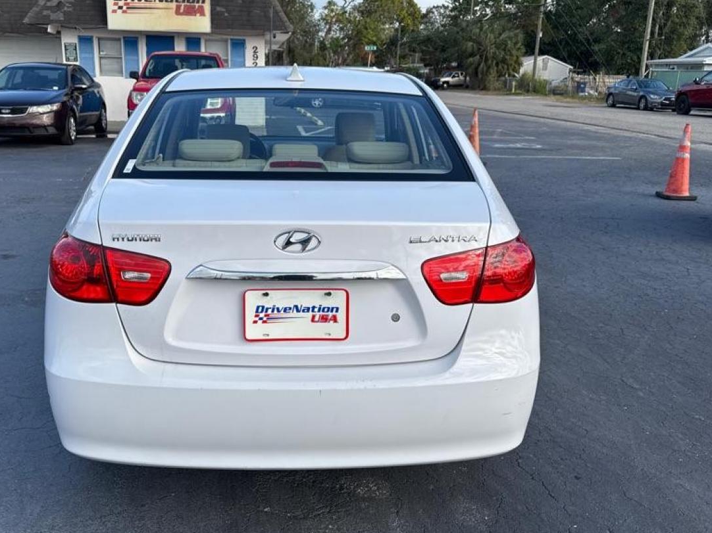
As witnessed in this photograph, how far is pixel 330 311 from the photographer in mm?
2511

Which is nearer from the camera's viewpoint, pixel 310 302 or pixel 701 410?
pixel 310 302

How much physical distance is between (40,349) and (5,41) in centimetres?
2566

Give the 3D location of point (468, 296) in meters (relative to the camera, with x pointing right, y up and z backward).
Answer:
(0.37, -0.10, -2.58)

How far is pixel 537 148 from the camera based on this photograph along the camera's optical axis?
15.8 m

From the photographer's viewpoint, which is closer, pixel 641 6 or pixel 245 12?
pixel 245 12

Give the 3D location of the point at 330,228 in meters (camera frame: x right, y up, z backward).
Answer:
(-0.08, 0.12, -2.46)

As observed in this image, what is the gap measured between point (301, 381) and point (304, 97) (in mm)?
1598

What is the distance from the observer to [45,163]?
12.0 metres

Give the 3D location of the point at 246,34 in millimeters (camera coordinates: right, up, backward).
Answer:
(-3526, 7457, -24692)

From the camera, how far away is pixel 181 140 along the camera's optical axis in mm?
3335

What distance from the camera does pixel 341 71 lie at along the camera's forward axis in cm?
412

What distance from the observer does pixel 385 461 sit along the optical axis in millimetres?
2602

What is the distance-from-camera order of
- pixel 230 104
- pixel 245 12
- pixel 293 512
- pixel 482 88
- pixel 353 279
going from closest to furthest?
pixel 353 279, pixel 293 512, pixel 230 104, pixel 245 12, pixel 482 88

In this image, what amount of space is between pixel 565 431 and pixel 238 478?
1.55m

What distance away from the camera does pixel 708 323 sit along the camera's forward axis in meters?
5.21

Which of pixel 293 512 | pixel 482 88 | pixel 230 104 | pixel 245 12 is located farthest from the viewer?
pixel 482 88

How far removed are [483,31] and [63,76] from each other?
5621 centimetres

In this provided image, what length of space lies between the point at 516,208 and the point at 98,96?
35.2 ft

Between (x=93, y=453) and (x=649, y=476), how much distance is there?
2.26m

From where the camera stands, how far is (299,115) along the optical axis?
4336mm

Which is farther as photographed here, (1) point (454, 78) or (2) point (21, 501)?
(1) point (454, 78)

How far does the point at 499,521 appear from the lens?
115 inches
